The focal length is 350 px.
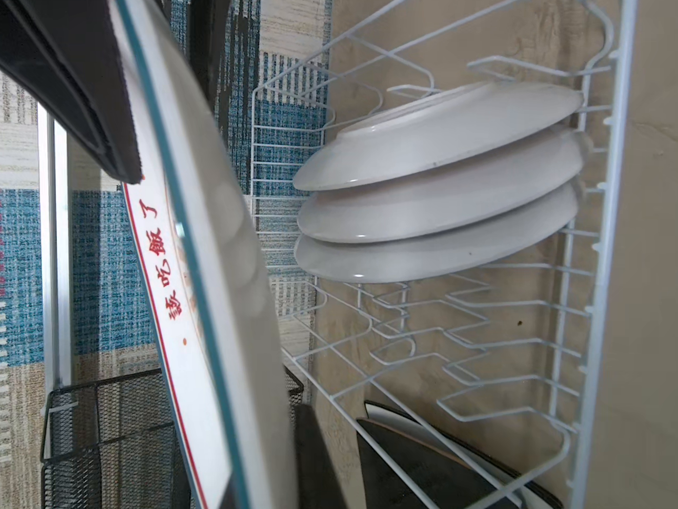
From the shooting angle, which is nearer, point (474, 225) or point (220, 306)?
point (220, 306)

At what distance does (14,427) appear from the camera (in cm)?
42.8

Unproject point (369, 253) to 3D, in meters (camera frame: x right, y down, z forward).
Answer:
(0.015, -0.001, 0.208)

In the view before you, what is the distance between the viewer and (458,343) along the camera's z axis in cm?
36.9

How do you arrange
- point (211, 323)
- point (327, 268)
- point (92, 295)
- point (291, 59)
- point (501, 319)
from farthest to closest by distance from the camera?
1. point (291, 59)
2. point (92, 295)
3. point (501, 319)
4. point (327, 268)
5. point (211, 323)

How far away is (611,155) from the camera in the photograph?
0.166m

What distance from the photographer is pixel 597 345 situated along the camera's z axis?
17.7 cm

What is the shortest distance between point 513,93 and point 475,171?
0.059 meters

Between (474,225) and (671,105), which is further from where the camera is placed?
(671,105)

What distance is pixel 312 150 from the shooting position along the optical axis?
1.925 feet

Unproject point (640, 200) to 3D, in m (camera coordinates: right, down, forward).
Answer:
(0.189, -0.034, 0.255)

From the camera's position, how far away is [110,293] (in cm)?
46.7

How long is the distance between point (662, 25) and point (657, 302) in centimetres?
15.9

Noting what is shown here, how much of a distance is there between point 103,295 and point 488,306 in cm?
47.9

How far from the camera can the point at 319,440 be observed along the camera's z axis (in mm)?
81

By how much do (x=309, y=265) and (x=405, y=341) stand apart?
237 mm

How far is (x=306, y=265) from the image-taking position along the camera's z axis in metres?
0.243

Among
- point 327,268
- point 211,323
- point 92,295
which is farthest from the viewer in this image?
point 92,295

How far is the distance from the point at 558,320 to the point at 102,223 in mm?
517

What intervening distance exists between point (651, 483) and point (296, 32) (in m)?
0.602

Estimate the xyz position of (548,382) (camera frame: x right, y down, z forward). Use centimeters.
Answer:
(15.5, 8.9, 30.7)

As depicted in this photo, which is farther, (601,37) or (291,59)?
(291,59)

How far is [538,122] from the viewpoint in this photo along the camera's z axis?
194 mm
